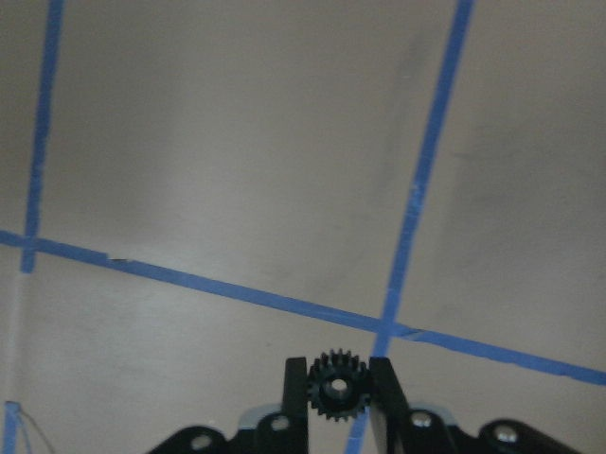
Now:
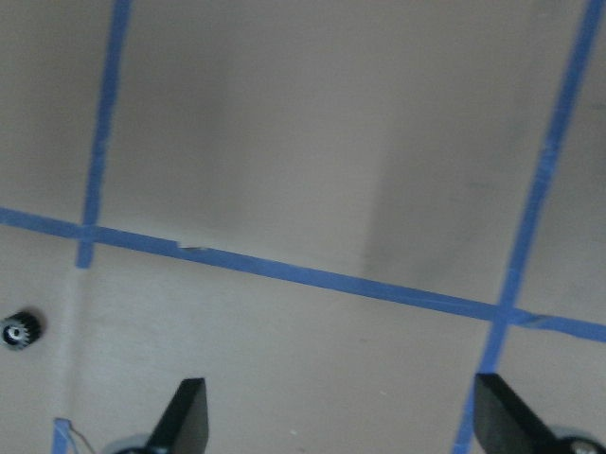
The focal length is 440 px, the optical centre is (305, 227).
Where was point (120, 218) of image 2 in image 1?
[57, 232]
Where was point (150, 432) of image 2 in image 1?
[89, 416]
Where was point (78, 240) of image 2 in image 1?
[21, 249]
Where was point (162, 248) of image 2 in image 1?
[93, 259]
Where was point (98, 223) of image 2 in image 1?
[38, 235]
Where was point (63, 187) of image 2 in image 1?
[8, 204]
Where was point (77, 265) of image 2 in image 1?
[21, 270]
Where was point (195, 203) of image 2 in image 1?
[121, 222]
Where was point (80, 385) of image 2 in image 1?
[27, 372]
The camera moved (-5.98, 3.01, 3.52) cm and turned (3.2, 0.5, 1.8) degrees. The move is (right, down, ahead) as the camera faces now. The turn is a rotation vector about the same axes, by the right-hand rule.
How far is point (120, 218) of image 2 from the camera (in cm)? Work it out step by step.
Match in image 1: (57, 232)
Lens distortion: small
Without the rotation = (57, 232) rotated by (-3.2, -0.5, -1.8) degrees = (52, 265)
Disparity in x = 52 − 120 = -68 px
Pixels from centre = 52 − 305 = -253 px
Depth = (focal length × move right − pixels from centre × move ahead) / disparity = (440 × (-5.98) − (-253) × 3.52) / (-68) = (-2631.2 − (-890.56)) / (-68) = -1740.64 / (-68) = 25.6 cm
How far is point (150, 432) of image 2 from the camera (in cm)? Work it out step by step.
Match in image 1: (89, 416)
Lens distortion: small
Without the rotation = (89, 416) rotated by (-3.2, -0.5, -1.8) degrees = (85, 454)
Disparity in x = 85 − 150 = -65 px
Pixels from centre = 85 − 305 = -220 px
Depth = (focal length × move right − pixels from centre × move ahead) / disparity = (440 × (-5.98) − (-220) × 3.52) / (-65) = (-2631.2 − (-774.4)) / (-65) = -1856.8 / (-65) = 28.6 cm
